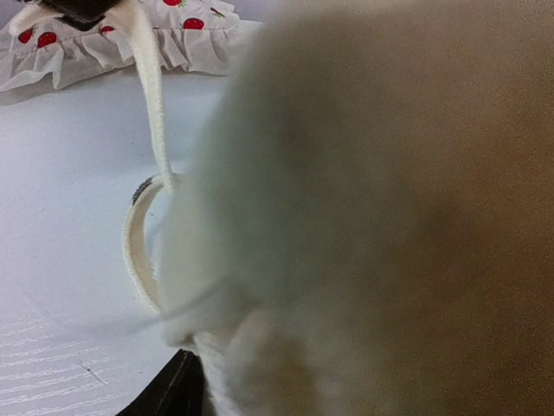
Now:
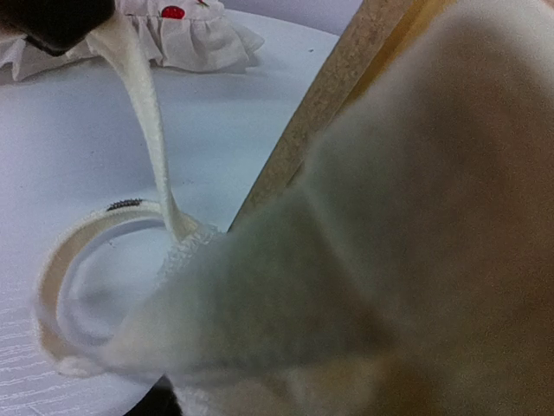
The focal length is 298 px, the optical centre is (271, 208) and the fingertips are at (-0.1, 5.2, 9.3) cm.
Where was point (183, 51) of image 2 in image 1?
[206, 57]
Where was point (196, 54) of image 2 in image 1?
[218, 59]
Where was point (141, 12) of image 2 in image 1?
[165, 25]
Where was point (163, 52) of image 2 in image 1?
[188, 59]
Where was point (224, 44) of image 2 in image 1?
[242, 49]
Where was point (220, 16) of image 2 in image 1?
[236, 25]
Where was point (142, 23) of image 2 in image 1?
[167, 35]
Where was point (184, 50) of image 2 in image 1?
[207, 56]
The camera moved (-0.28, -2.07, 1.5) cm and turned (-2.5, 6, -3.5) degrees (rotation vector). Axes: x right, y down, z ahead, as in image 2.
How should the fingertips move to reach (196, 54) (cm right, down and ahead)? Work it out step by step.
In image 1: (218, 59)
Lens distortion: large, but it has little effect on this depth
Without the rotation = (218, 59) rotated by (2.5, -6, 3.5) degrees = (194, 35)
Disparity in y = 35 - 54 = -19 px
Pixels from centre = 35 - 208 = -173 px
Depth = (focal length · move down - pixels from centre · move ahead) / disparity = (298 · (-2.07) - (-173) · 1.5) / (-19) = (-616.86 - (-259.5)) / (-19) = -357.36 / (-19) = 18.8 cm
Right of the camera ≈ -5.3 cm
Down from the camera ≈ -11.0 cm
From the fingertips = (right, down, depth) - fingertips = (-5.3, -11.0, 18.8) - (-0.1, 5.2, 9.3) = (-5.2, -16.2, 9.5) cm
If I closed now, would that point be between the fingertips? no
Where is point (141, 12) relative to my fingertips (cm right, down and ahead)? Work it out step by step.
In image 1: (165, 25)
Lens distortion: too large to triangulate
Estimated depth ≈ 16.6 cm
Right of the camera ≈ -9.2 cm
Down from the camera ≈ -13.9 cm
From the fingertips = (right, down, depth) - fingertips = (-9.2, -13.9, 16.6) - (-0.1, 5.2, 9.3) = (-9.1, -19.1, 7.3) cm
If I closed now, would that point be between the fingertips? no
